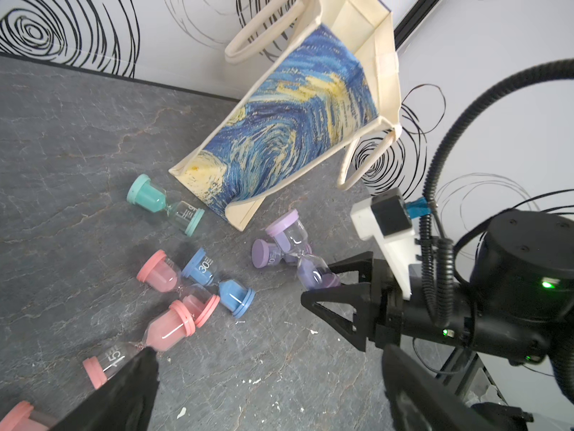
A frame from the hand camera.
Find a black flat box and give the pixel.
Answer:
Not in view.
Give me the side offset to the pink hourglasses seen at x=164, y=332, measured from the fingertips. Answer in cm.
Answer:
left: 11.9
